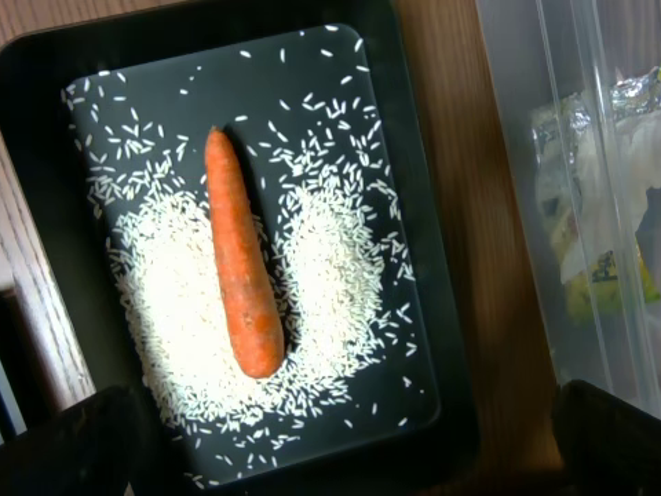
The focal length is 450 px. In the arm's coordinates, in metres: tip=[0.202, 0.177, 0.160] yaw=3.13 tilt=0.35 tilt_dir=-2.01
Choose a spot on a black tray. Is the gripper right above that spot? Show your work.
Black tray: at (47, 59)
Going straight down, the gripper lands at: (297, 267)
Error right in the picture ≈ -0.120 m
Error up in the picture ≈ 0.107 m
Picture right, in the arm's axes = (cos(yaw), sin(yaw)) = (cos(3.13), sin(3.13)) = (-1.000, 0.012)
Picture up, in the arm's axes = (-sin(yaw), cos(yaw)) = (-0.012, -1.000)
Move = error right × picture right + error up × picture up = -0.120 × (-1.000, 0.012) + 0.107 × (-0.012, -1.000) = (0.119, -0.108) m
Target = tip + move = (0.202, 0.177) + (0.119, -0.108) = (0.321, 0.069) m
Distance to move = √(0.119² + (-0.108)²) = 0.161 m
Lined up (within 0.02 m)? 0.161 ≥ 0.02, so no
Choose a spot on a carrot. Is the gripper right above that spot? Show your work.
Carrot: at (247, 291)
Going straight down, the gripper lands at: (297, 267)
Error right in the picture ≈ -0.028 m
Error up in the picture ≈ -0.009 m
Picture right, in the arm's axes = (cos(yaw), sin(yaw)) = (cos(3.13), sin(3.13)) = (-1.000, 0.012)
Picture up, in the arm's axes = (-sin(yaw), cos(yaw)) = (-0.012, -1.000)
Move = error right × picture right + error up × picture up = -0.028 × (-1.000, 0.012) + (-0.009) × (-0.012, -1.000) = (0.028, 0.009) m
Target = tip + move = (0.202, 0.177) + (0.028, 0.009) = (0.230, 0.186) m
Distance to move = √(0.028² + 0.009²) = 0.029 m
Lined up (within 0.02 m)? 0.029 ≥ 0.02, so no
